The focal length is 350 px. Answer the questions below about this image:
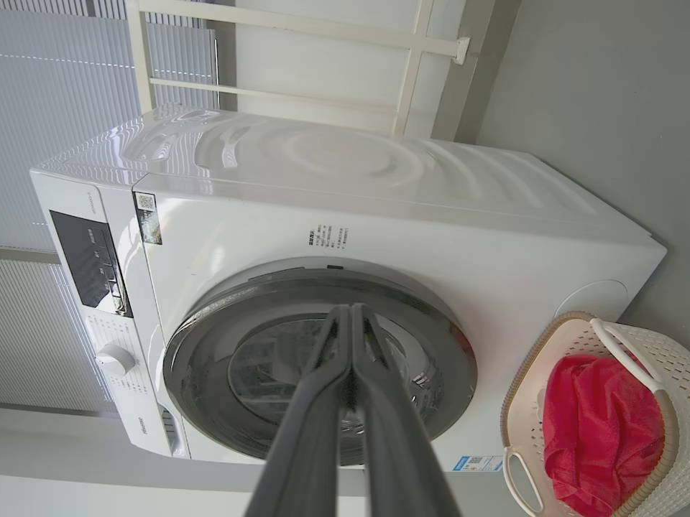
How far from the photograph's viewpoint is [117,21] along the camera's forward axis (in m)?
1.080

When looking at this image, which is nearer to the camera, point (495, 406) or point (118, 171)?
point (118, 171)

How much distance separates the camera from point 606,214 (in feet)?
1.877

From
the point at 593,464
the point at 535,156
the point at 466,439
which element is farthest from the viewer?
the point at 535,156

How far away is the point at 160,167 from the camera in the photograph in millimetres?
484

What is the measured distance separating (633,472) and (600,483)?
3.8 centimetres

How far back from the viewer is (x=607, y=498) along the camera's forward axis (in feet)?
1.250

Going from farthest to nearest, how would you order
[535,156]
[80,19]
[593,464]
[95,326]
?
[80,19] → [535,156] → [95,326] → [593,464]

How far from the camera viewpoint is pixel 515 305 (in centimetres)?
48.1

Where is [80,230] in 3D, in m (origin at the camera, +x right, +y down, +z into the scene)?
(-0.337, -0.036, 0.440)

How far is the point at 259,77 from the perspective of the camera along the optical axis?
1.148 meters

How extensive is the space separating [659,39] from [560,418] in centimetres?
62.6

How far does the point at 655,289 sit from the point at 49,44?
1.677m

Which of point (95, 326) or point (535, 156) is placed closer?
point (95, 326)

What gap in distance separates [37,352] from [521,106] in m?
2.279

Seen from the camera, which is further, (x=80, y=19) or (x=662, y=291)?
(x=80, y=19)

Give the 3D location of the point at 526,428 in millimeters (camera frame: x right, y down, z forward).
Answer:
(306, 288, 576)

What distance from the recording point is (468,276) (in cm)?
46.1

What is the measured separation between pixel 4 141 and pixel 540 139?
1717mm

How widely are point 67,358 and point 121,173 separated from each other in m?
1.745

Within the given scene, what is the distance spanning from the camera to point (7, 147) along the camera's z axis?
122.5 centimetres

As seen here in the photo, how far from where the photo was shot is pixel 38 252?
4.565ft

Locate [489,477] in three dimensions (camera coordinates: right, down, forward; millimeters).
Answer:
(289, 442, 674)
